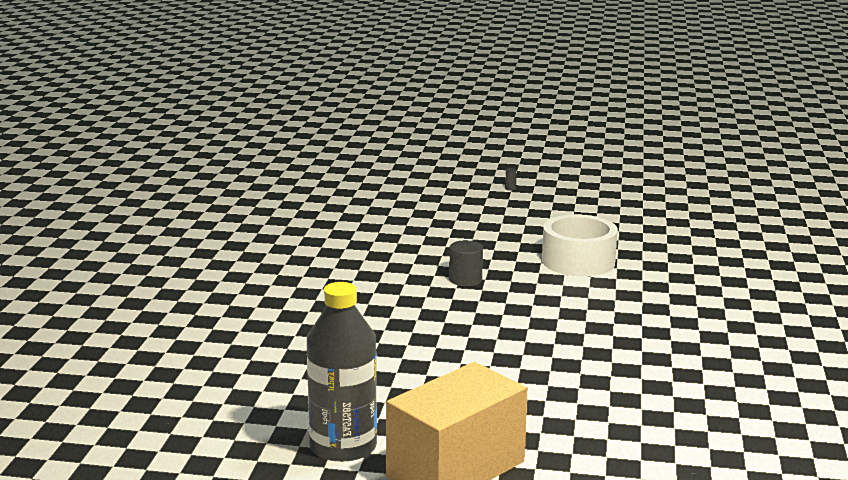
<question>So how far away from us is the cylinder at (465, 263) in this picture?
A) 308.5 centimeters B) 612.6 centimeters C) 155.4 centimeters</question>
<answer>C</answer>
<question>Which is at less depth: the box at (457, 427) or pixel (542, 205)?
A) pixel (542, 205) B) the box at (457, 427)</question>
<answer>B</answer>
<question>Judge whether the bottle at (342, 379) lies more than 230 centimeters away from the camera.
A) No B) Yes</question>
<answer>A</answer>
<question>Between the bottle at (342, 379) and the cylinder at (465, 263), what's the distance?
A) 42.9 centimeters B) 24.2 centimeters C) 13.7 centimeters</question>
<answer>A</answer>
<question>Pixel (484, 390) is how far from the camera?
A) 115.5 centimeters B) 220.8 centimeters</question>
<answer>A</answer>
<question>Find the distance between pixel (397, 388) and the camera.
A) 77.7 centimeters B) 225.5 centimeters C) 132.4 centimeters</question>
<answer>C</answer>
